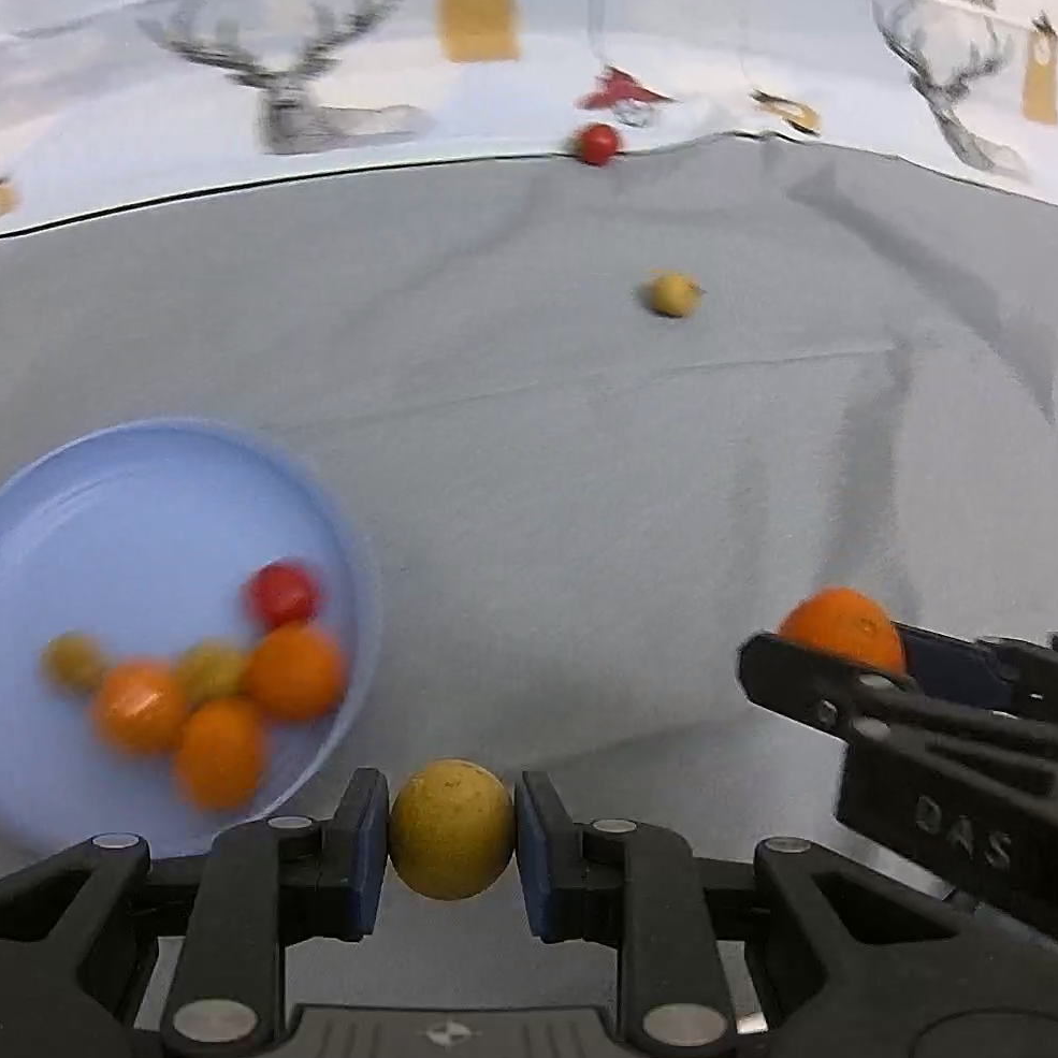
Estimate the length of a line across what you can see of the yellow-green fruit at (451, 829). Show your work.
Physical size ≈ 2.5 cm
Edges: (451, 759), (451, 899)
Size in the image = 899 − 759 = 140 px
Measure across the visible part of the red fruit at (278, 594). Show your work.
Physical size ≈ 2.9 cm
Edges: (247, 601), (318, 586)
Size in the image = √((318 − 247)² + (601 − 586)²) = 73 px
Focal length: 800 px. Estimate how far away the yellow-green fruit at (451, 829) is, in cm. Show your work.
Depth = focal length × physical size ÷ size in the image = 800 × 2.5 ÷ 140 = 14.3 cm
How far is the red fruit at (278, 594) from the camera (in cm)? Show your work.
Depth = focal length × physical size ÷ size in the image = 800 × 2.9 ÷ 73 = 31.8 cm
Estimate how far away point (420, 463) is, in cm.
37.2
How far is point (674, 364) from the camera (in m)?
0.408
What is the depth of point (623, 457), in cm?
38.0
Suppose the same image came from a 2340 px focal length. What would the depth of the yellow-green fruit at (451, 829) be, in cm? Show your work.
Depth = focal length × physical size ÷ size in the image = 2340 × 2.5 ÷ 140 = 41.8 cm
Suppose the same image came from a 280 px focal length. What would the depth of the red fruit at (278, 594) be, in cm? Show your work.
Depth = focal length × physical size ÷ size in the image = 280 × 2.9 ÷ 73 = 11.1 cm
